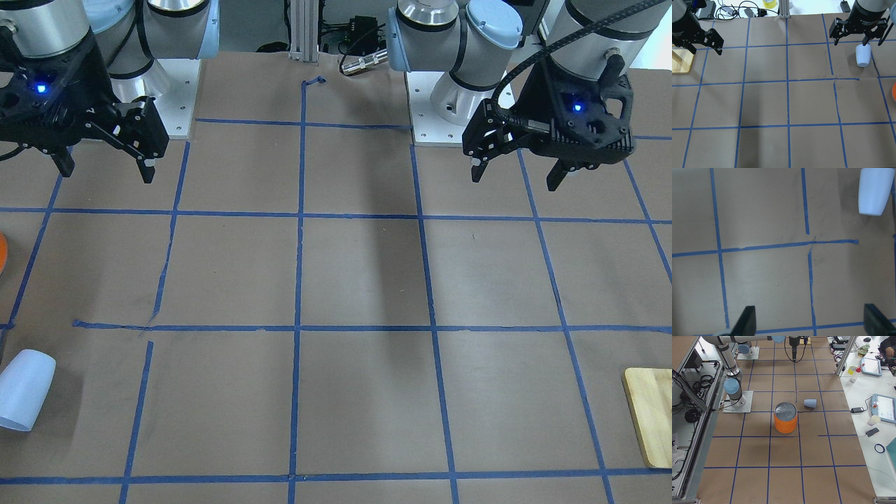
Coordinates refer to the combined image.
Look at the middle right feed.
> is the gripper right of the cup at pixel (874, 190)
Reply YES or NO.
NO
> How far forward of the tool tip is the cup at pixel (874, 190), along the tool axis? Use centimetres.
28.3 cm
